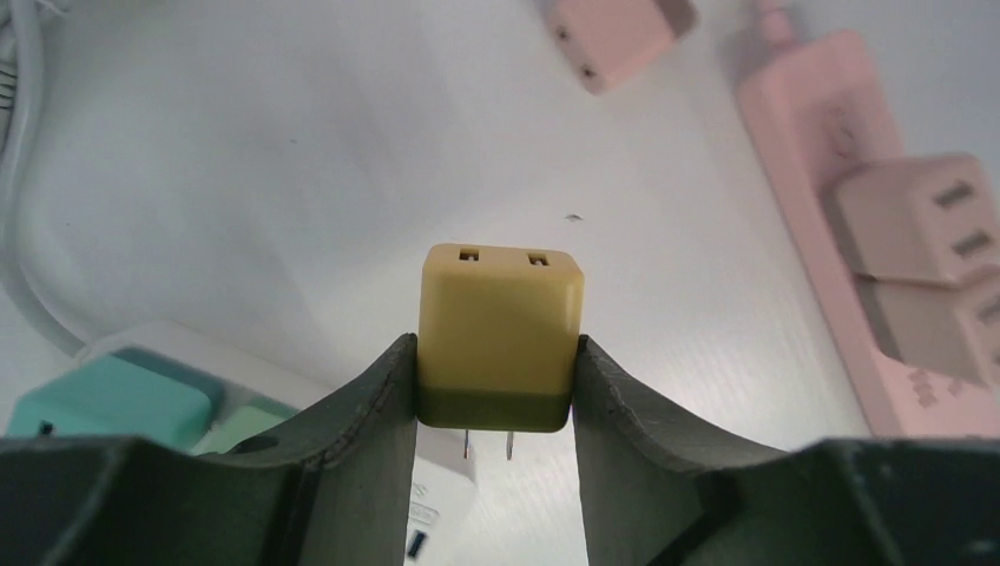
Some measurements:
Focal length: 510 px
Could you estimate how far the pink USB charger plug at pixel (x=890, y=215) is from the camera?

Depth: 17.3 cm.

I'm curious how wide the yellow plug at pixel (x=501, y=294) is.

3.9 cm, roughly.

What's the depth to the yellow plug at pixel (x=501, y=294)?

12.0 cm, roughly.

